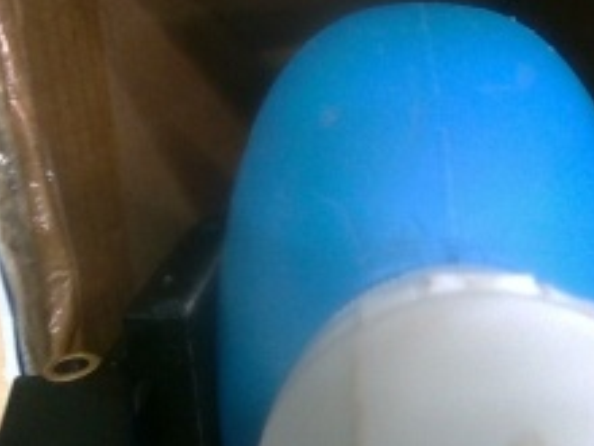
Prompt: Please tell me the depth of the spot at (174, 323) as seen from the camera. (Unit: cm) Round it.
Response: Maybe 7 centimeters.

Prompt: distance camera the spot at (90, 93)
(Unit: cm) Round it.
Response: 9 centimeters or so.

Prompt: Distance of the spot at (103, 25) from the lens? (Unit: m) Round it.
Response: Looks like 0.10 meters.

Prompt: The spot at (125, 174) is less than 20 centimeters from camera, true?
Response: Yes

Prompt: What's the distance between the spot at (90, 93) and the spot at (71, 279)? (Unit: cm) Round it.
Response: approx 3 centimeters

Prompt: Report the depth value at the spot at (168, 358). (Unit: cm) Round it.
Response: The spot at (168, 358) sits about 7 centimeters away.

